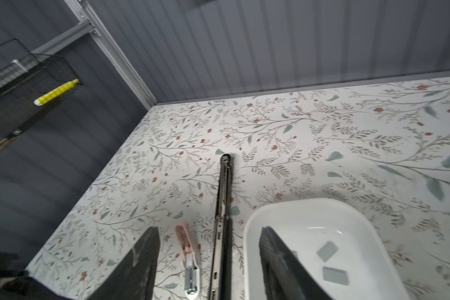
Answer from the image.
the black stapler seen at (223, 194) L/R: Right
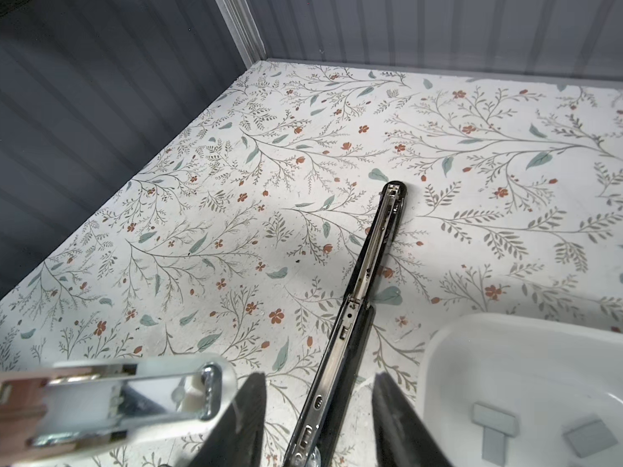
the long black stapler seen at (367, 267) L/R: Right
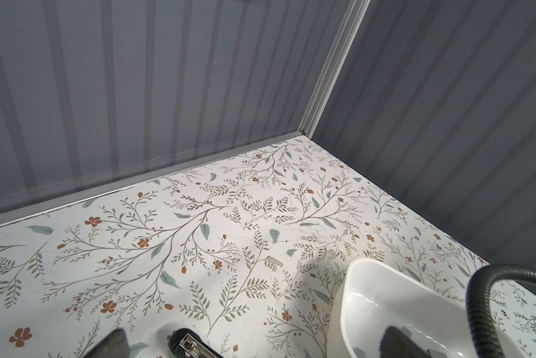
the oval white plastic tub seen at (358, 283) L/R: Right
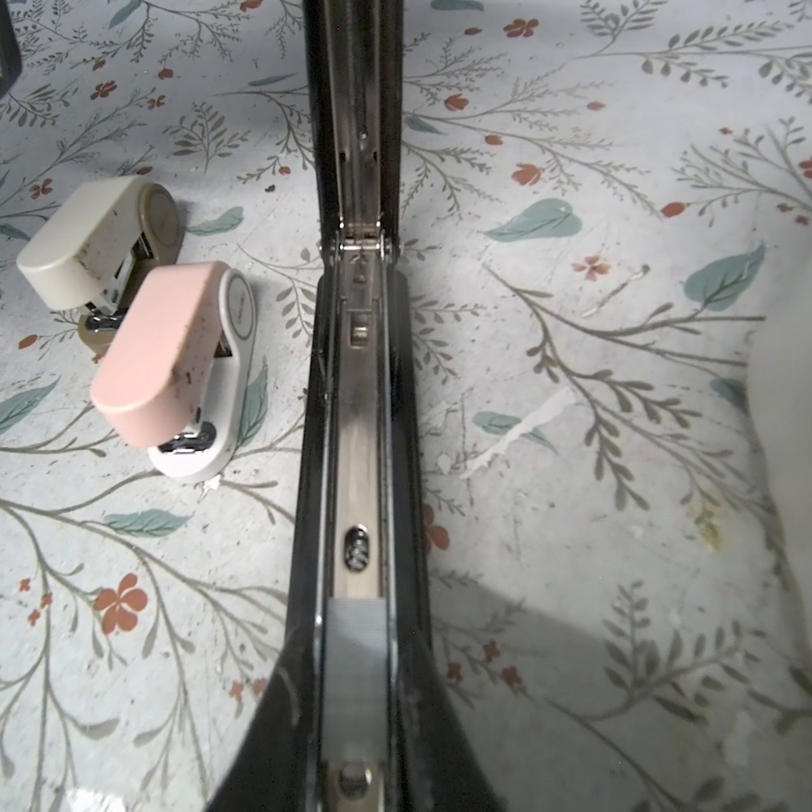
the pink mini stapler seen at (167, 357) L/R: Left
